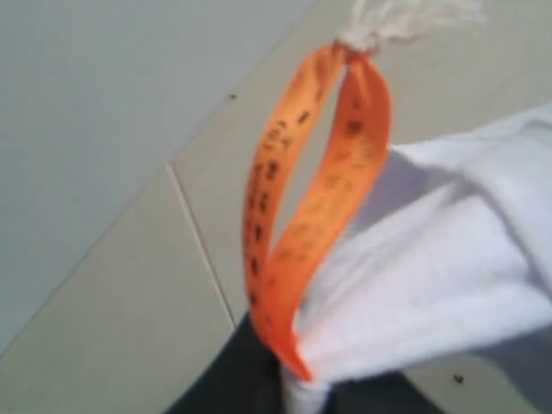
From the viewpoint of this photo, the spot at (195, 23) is 54.0 centimeters away.
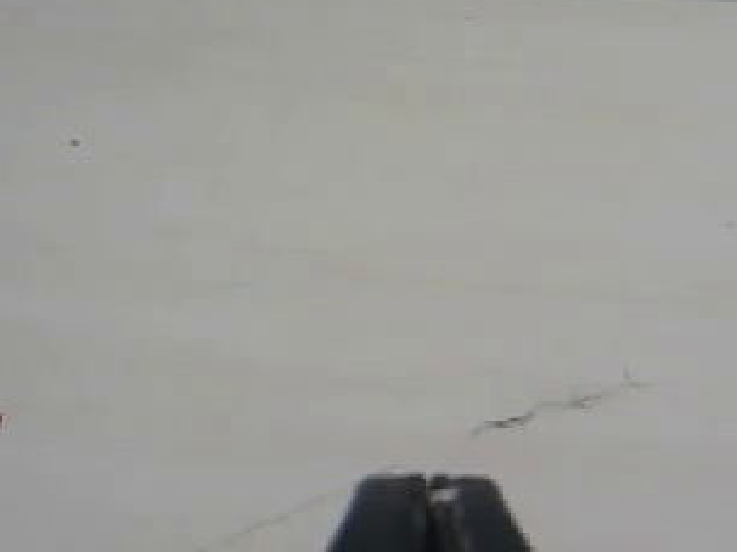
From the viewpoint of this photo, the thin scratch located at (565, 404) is 39.4 centimeters away.
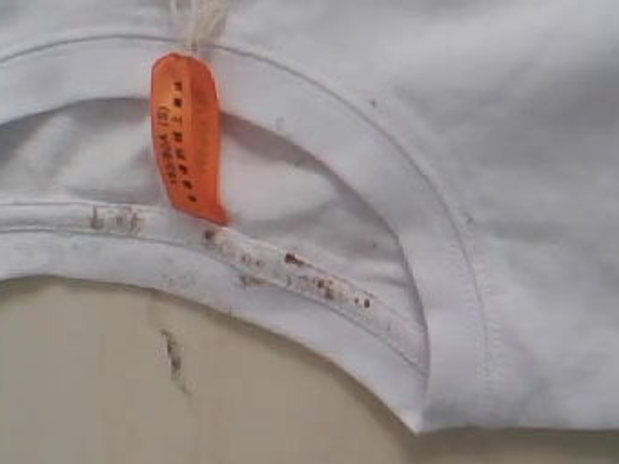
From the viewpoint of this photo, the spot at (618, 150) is 23.6 centimeters away.
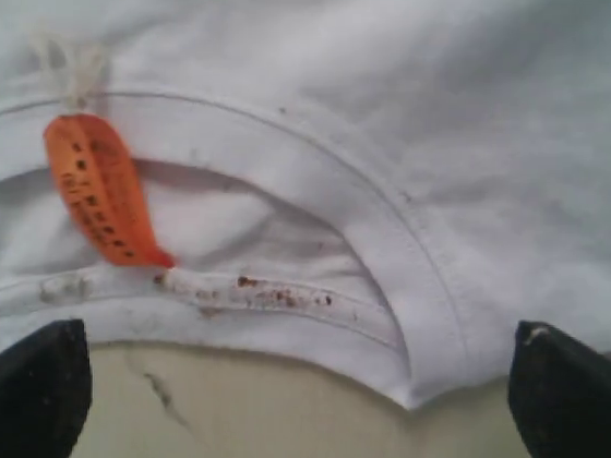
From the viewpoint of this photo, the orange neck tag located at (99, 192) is 14.1 centimeters away.
